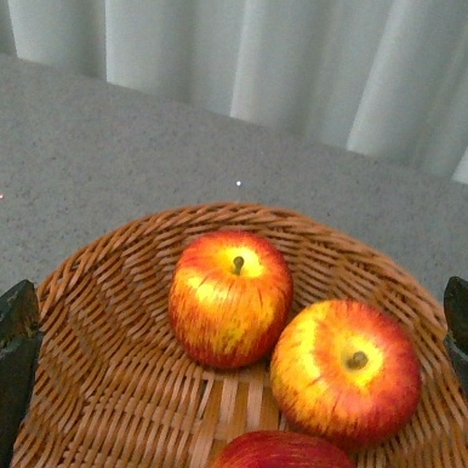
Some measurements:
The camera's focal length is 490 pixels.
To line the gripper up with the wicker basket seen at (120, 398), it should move 1.9 inches to the left and 6.9 inches down.
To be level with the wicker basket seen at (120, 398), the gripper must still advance 3.9 inches.
